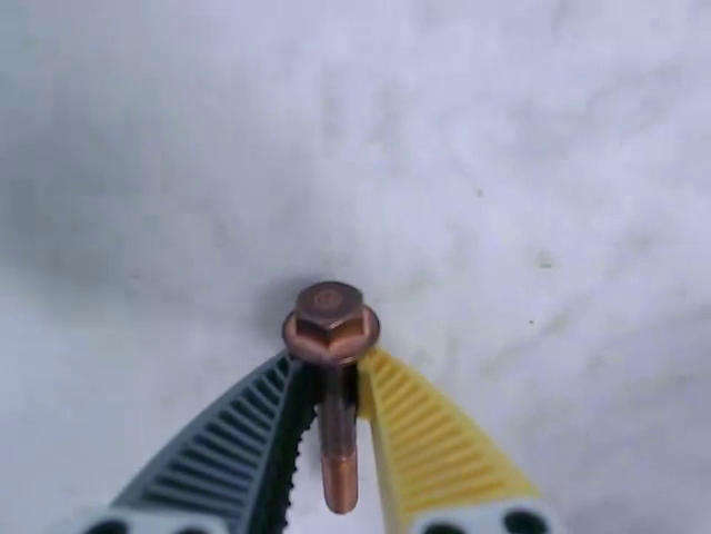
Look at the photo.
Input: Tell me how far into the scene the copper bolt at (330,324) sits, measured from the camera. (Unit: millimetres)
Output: 103
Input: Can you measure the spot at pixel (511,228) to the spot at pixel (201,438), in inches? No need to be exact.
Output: 3
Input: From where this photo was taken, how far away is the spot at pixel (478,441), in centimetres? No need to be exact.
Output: 9
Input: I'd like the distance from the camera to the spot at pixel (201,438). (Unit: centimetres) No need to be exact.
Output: 9
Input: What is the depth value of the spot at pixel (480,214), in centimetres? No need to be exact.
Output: 11
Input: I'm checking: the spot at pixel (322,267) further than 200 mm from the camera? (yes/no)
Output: No
